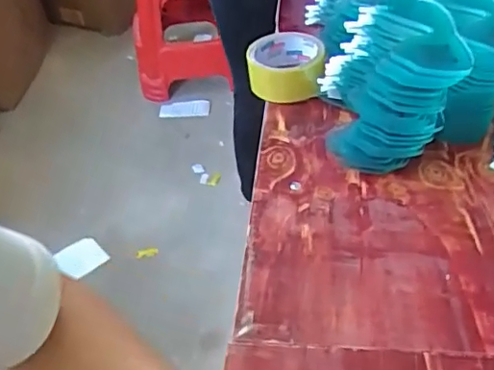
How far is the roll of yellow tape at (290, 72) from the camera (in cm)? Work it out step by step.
Edges: (247, 67), (324, 67)
True size ~ 9.4 cm
Size in the image = 324 - 247 = 77 px
Focal length ~ 570 px
Distance from the camera = focal length * true size / size in the image = 570 * 9.4 / 77 = 69.6 cm
